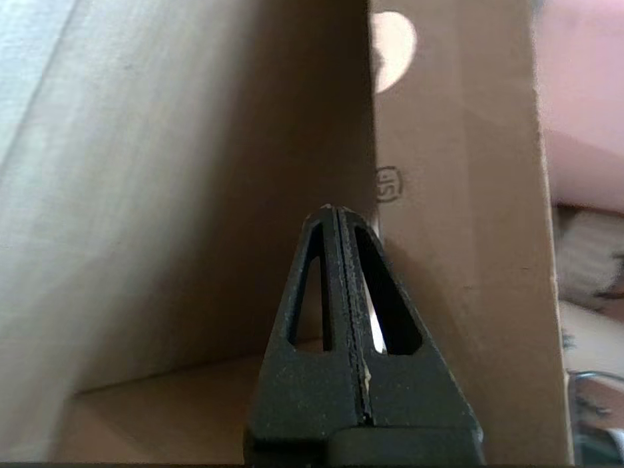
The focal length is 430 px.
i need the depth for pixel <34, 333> 0.150 metres
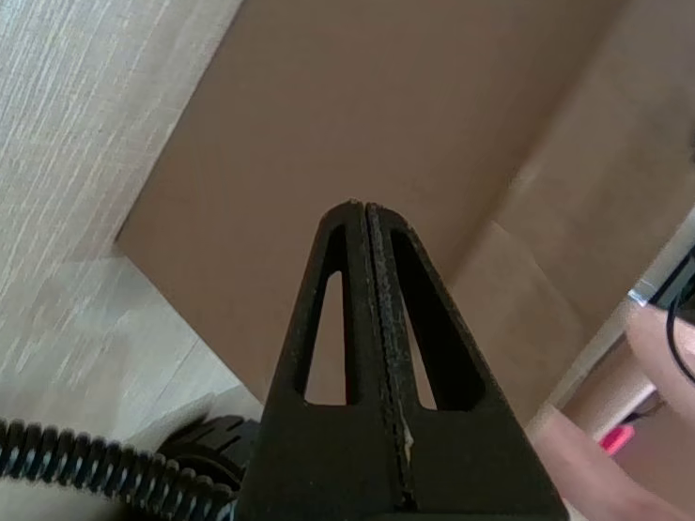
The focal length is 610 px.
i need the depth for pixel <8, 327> 0.238 metres
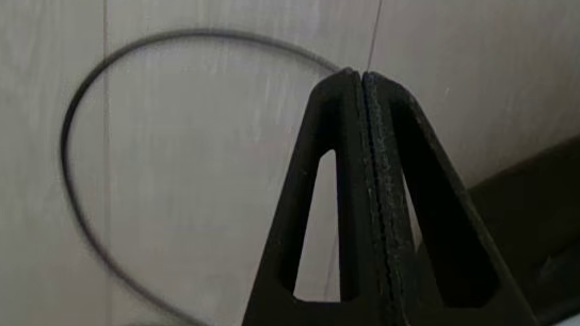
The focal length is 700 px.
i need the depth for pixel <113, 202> 0.628 metres
